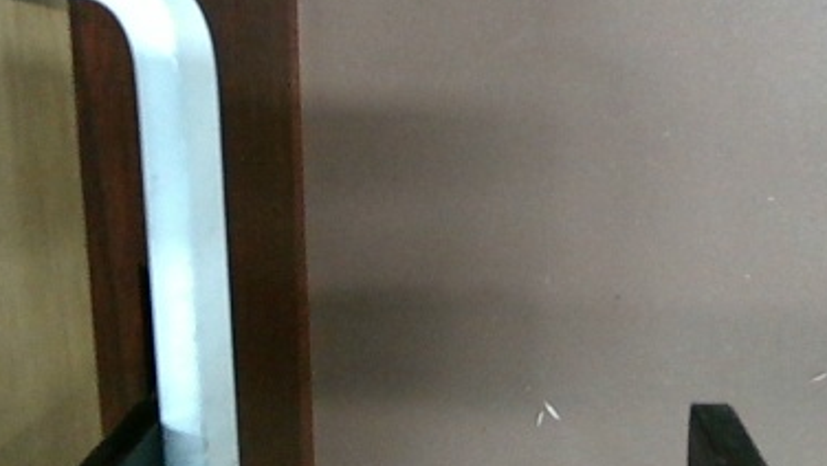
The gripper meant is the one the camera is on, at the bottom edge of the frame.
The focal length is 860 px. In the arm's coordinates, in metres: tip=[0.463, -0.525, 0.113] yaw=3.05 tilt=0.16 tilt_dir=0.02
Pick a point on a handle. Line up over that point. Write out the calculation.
Handle: pixel (190, 236)
Going straight down, the gripper lands at: (521, 280)
Error right in the picture ≈ -0.027 m
Error up in the picture ≈ 0.052 m
Picture right, in the arm's axes = (cos(yaw), sin(yaw)) = (cos(3.05), sin(3.05)) = (-0.996, 0.091)
Picture up, in the arm's axes = (-sin(yaw), cos(yaw)) = (-0.091, -0.996)
Move = error right × picture right + error up × picture up = -0.027 × (-0.996, 0.091) + 0.052 × (-0.091, -0.996) = (0.022, -0.054) m
Goal = tip + move = (0.463, -0.525) + (0.022, -0.054) = (0.485, -0.579) m
Distance to move = √(0.022² + (-0.054)²) = 0.058 m
Lined up before moving (within 0.02 m)? 0.058 ≥ 0.02, so no
